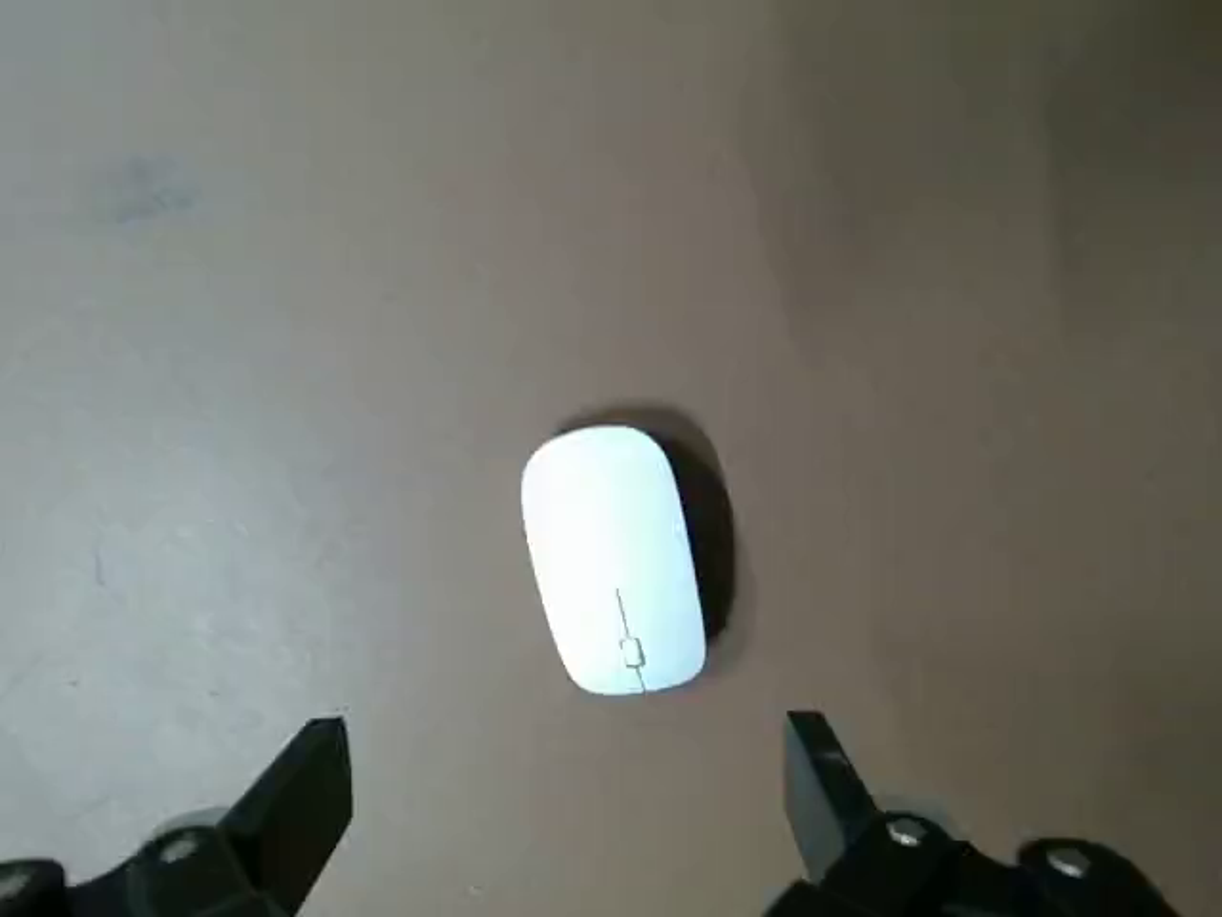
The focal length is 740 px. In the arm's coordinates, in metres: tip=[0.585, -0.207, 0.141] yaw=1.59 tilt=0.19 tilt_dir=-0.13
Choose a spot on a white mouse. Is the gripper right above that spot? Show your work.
White mouse: pixel (600, 491)
Going straight down, the gripper lands at: (599, 519)
Error right in the image ≈ 0.001 m
Error up in the image ≈ 0.010 m
Image right, in the arm's axes = (cos(yaw), sin(yaw)) = (cos(1.59), sin(1.59)) = (-0.019, 1.000)
Image up, in the arm's axes = (-sin(yaw), cos(yaw)) = (-1.000, -0.019)
Move = error right * image right + error up * image up = 0.001 * (-0.019, 1.000) + 0.010 * (-1.000, -0.019) = (-0.010, 0.001) m
Goal = tip + move = (0.585, -0.207) + (-0.010, 0.001) = (0.575, -0.206) m
Length of the move = sqrt((-0.010)^2 + 0.001^2) = 0.010 m
Lined up (within 0.02 m)? 0.010 < 0.02, so yes
